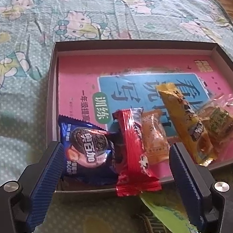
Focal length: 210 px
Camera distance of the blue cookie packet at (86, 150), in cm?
20.4 cm.
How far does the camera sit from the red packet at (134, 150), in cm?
19.3 cm.
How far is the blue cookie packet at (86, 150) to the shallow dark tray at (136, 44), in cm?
20.4 cm.
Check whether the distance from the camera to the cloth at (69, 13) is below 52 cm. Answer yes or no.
Yes.
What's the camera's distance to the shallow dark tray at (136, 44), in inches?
12.8 in.
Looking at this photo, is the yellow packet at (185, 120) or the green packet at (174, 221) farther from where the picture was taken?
The yellow packet.
